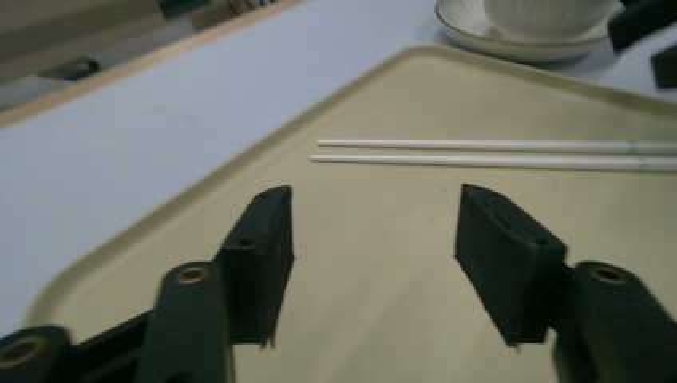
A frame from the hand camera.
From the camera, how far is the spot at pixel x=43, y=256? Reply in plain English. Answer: Approximately 213 millimeters.
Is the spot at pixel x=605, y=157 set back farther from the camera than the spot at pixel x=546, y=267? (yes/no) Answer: yes
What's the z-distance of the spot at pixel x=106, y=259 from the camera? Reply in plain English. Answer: I'd say 199 millimeters.
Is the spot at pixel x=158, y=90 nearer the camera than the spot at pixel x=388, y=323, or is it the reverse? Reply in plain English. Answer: It's the spot at pixel x=388, y=323.
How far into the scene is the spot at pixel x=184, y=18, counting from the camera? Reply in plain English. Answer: I'd estimate 1341 millimeters.
